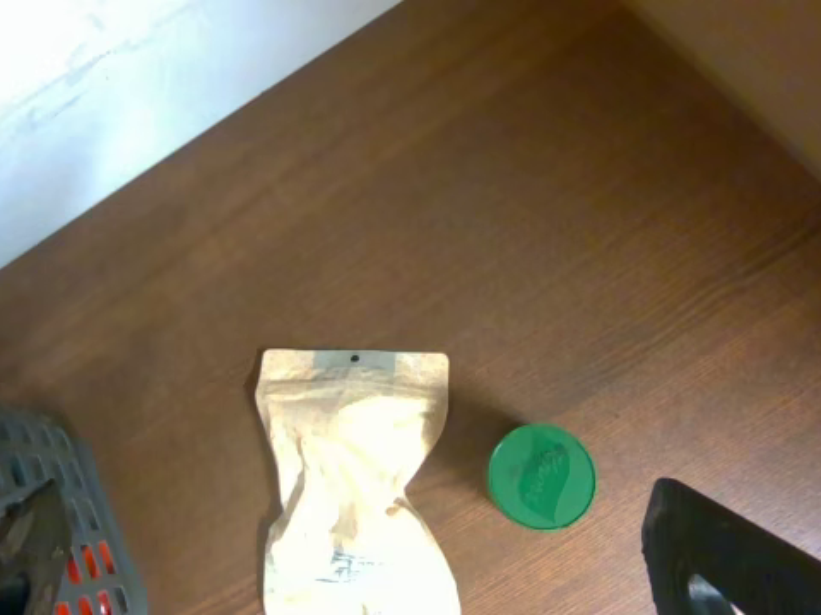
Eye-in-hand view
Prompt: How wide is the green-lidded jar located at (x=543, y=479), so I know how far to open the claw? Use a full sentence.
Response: The estimated width of the green-lidded jar located at (x=543, y=479) is 0.065 m.

